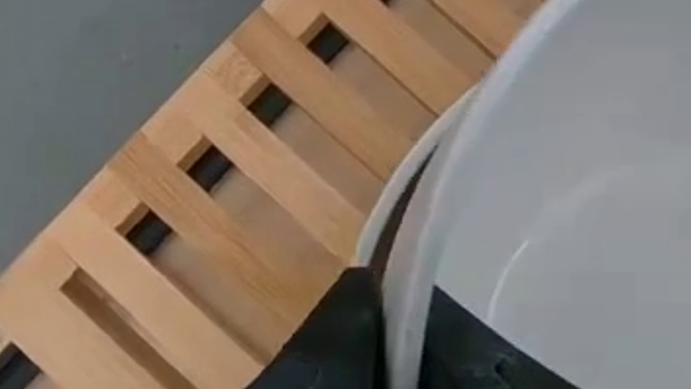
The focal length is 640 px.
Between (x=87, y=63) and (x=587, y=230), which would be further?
(x=87, y=63)

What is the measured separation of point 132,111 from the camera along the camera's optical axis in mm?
1184

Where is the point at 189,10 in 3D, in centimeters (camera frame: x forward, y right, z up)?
(120.5, -30.0, 35.1)

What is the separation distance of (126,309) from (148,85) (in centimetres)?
107.8

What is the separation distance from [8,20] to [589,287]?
1303mm

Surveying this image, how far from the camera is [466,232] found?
0.403 feet

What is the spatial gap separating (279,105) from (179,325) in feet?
0.24

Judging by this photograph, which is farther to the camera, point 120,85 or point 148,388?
point 120,85

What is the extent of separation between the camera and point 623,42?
4.88 inches

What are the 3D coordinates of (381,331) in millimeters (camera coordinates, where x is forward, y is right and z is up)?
(89, 5, -19)

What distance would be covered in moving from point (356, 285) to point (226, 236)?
100 millimetres

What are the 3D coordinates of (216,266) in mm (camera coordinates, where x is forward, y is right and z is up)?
(189, -39, -21)

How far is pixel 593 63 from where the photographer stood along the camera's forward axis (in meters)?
0.12

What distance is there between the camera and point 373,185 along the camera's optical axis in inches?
7.71

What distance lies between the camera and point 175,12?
1204 millimetres

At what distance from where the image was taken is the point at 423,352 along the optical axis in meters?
0.08

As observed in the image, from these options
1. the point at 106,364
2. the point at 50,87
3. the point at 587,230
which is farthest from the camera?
the point at 50,87

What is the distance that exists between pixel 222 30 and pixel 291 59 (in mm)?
1068

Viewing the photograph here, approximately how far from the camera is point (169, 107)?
192 millimetres

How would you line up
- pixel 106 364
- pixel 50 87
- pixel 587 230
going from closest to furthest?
pixel 587 230 → pixel 106 364 → pixel 50 87

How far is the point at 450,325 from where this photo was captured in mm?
82

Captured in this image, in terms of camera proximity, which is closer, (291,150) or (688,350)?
(688,350)

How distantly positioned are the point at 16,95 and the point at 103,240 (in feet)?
3.76
